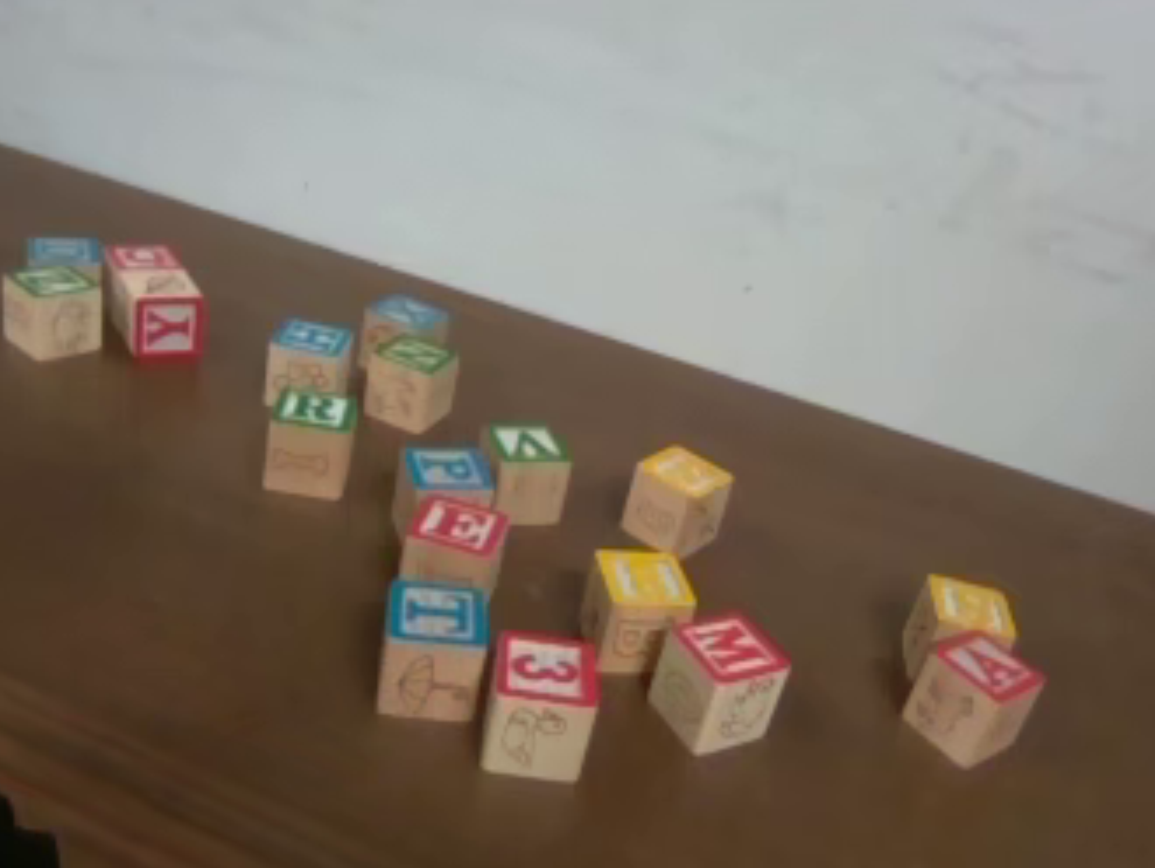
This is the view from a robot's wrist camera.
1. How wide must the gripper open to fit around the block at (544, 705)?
About 3.0 cm.
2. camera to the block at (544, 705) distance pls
About 32.7 cm.
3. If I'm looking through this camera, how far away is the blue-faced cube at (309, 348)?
About 48.6 cm.
